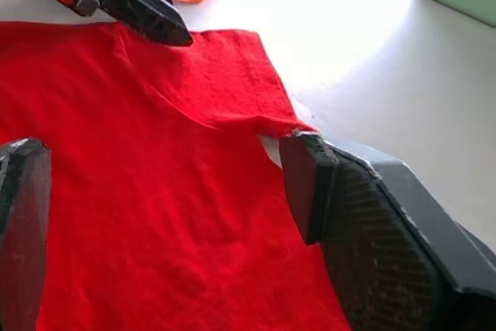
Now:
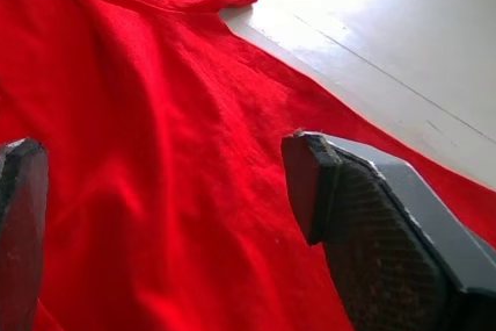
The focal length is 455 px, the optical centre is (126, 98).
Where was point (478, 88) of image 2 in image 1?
[451, 186]
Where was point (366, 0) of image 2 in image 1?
[341, 87]
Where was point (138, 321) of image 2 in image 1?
out of view
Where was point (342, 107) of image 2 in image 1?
hidden
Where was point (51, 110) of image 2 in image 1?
hidden
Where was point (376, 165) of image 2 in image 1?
on the gripper
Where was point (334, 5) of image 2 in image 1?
[308, 92]
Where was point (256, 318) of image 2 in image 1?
out of view
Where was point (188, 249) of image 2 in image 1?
out of view
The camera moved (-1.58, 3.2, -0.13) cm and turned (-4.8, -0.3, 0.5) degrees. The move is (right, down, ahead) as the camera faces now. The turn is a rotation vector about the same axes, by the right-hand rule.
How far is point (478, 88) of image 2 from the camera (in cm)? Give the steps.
In image 1: (451, 186)
Lens distortion: too large to triangulate
Depth by eye: about 25.2 cm
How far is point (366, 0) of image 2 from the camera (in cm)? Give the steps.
In image 1: (341, 87)
Lens distortion: small
Corrected for the turn = (341, 87) rotated by (4.8, 0.3, -0.5) degrees = (345, 47)
Parallax in y = 47 - 0 = 47 px
Pixels from centre = 47 - 98 = -51 px
Depth = (focal length * move down - pixels from centre * move ahead) / parallax = (455 * 3.2 - (-51) * (-0.13)) / 47 = (1456 - 6.63) / 47 = 1449.37 / 47 = 30.8 cm
